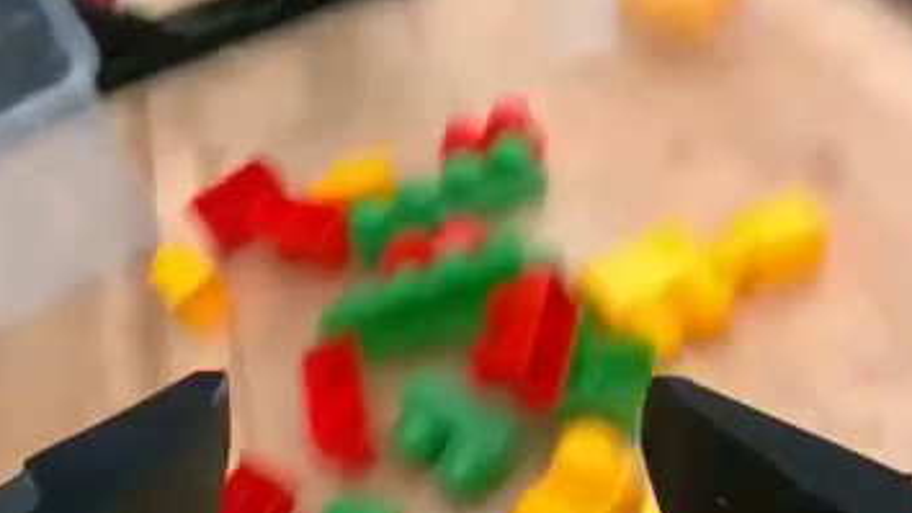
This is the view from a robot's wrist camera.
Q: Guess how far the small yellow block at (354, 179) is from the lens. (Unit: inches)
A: Around 21.3 inches.
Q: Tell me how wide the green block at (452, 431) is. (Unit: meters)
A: Probably around 0.043 meters.
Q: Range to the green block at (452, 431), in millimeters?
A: Estimated at 405 millimeters.
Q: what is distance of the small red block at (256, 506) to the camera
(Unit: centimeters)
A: The camera is 40.1 centimeters from the small red block at (256, 506).
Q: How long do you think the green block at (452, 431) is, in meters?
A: Approximately 0.061 meters.
